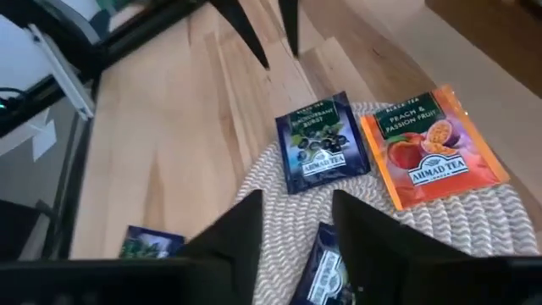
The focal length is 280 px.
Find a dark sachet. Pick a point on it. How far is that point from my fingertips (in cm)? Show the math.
Where the fingertips would meet: at (301, 199), depth ≈ 10.9 cm
Dark sachet: at (324, 156), depth ≈ 21.4 cm
Forward = object depth - fingertip depth = 21.4 - 10.9 = 10.5 cm
Right of the fingertips ≈ 2.8 cm
Down from the fingertips ≈ -1.6 cm
Total distance = √(forward² + right² + down²) = √(10.5² + 2.8² + (-1.6)²) = 11.0 cm
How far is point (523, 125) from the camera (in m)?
0.178
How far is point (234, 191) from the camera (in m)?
0.251
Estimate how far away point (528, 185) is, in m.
0.163
